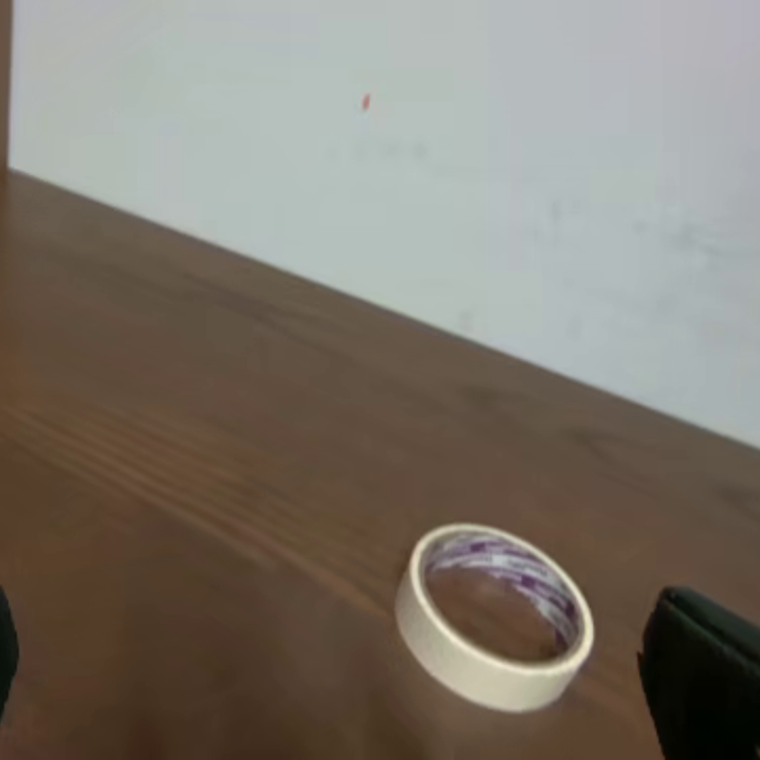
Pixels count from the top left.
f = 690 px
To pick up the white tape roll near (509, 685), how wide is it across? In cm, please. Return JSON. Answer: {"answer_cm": 8}
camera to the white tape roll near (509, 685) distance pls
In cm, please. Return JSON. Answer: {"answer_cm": 29}
